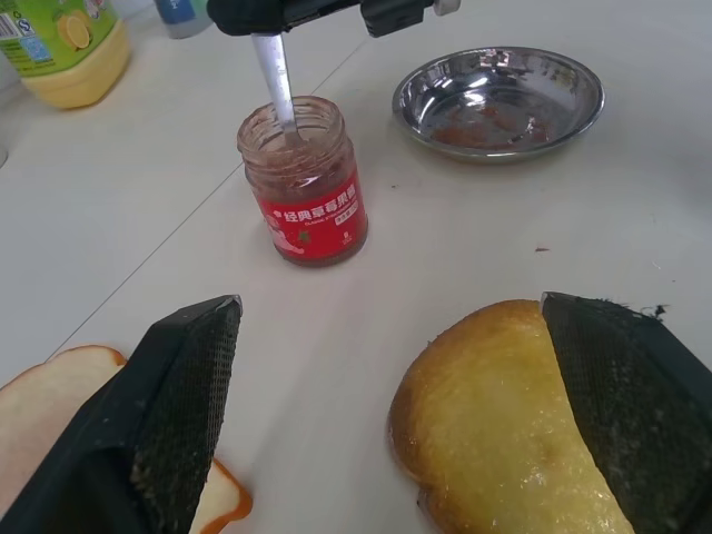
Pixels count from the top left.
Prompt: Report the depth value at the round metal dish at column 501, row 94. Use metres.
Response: 0.332m.

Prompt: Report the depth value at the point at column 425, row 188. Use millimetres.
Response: 284mm.

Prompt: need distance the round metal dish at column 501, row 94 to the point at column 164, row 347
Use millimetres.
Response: 332mm.

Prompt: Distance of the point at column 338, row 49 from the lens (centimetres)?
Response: 44.0cm.

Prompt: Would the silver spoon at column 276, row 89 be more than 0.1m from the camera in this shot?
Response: Yes.

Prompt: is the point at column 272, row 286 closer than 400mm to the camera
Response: Yes.

